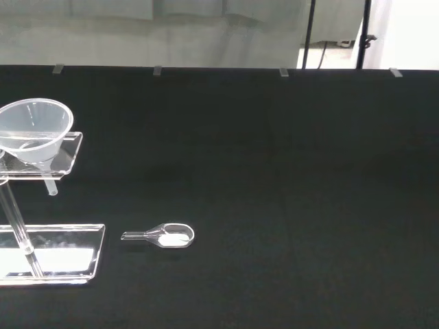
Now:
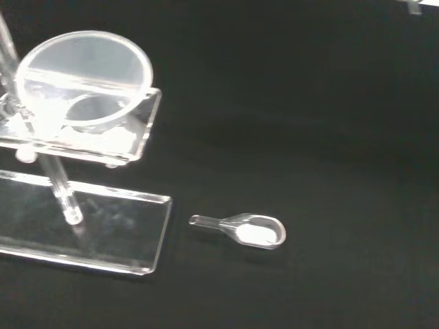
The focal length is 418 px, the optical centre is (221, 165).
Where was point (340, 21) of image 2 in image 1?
[228, 88]
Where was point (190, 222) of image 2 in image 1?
[121, 238]
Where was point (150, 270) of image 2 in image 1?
[91, 276]
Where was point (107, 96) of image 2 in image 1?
[45, 141]
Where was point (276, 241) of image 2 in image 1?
[188, 241]
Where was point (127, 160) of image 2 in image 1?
[61, 176]
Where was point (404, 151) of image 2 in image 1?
[280, 170]
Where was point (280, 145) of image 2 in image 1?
[188, 177]
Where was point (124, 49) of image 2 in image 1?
[54, 107]
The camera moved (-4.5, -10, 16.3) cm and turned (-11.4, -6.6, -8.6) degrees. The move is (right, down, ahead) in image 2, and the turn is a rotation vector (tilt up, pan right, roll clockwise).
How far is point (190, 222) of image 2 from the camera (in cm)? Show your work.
Match in image 1: (121, 238)
Lens distortion: small
Corrected for the turn = (121, 238) rotated by (11.4, 6.6, 8.6) degrees = (168, 142)
Disparity in y = 142 - 222 = -80 px
Pixels from centre = 142 - 165 = -23 px
Depth = (focal length * move down - pixels from centre * move ahead) / disparity = (418 * (-10) - (-23) * 16.3) / (-80) = (-4180 - (-374.9)) / (-80) = -3805.1 / (-80) = 47.6 cm
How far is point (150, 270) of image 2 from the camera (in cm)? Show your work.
Match in image 1: (91, 276)
Lens distortion: small
Corrected for the turn = (91, 276) rotated by (11.4, 6.6, 8.6) degrees = (137, 173)
Disparity in y = 173 - 270 = -97 px
Pixels from centre = 173 - 165 = 8 px
Depth = (focal length * move down - pixels from centre * move ahead) / disparity = (418 * (-10) - 8 * 16.3) / (-97) = (-4180 - 130.4) / (-97) = -4310.4 / (-97) = 44.4 cm
